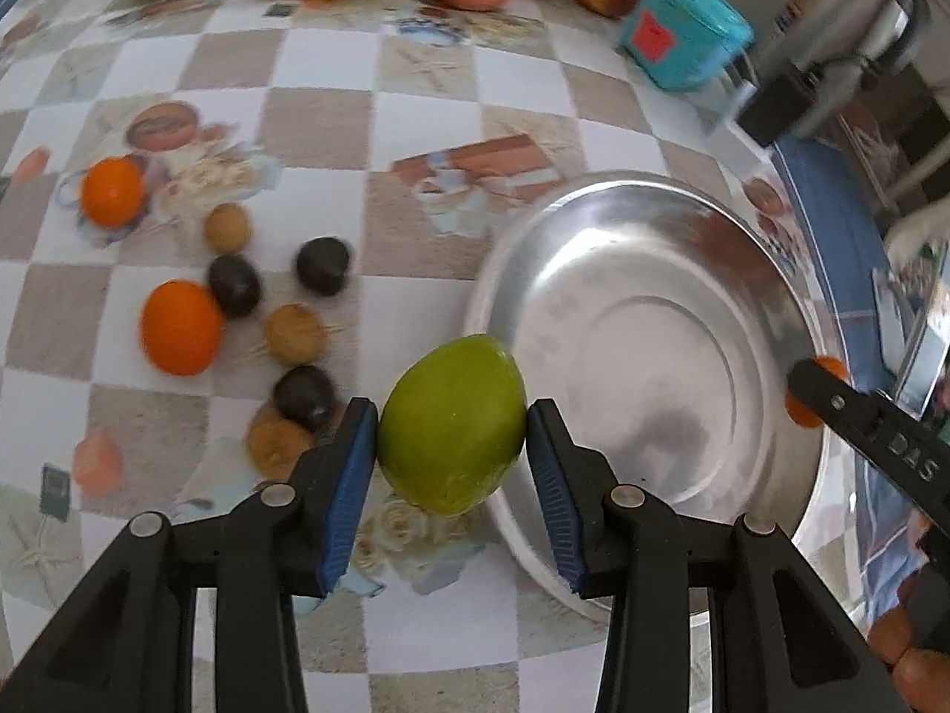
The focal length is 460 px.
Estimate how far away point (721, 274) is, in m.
0.249
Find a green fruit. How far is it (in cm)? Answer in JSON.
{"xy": [453, 417], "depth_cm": 10.8}
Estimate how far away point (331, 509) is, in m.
0.076
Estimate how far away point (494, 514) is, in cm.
15.1
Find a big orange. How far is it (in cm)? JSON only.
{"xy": [798, 411], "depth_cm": 15.9}
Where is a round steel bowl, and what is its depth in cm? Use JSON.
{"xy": [633, 300], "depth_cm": 23.7}
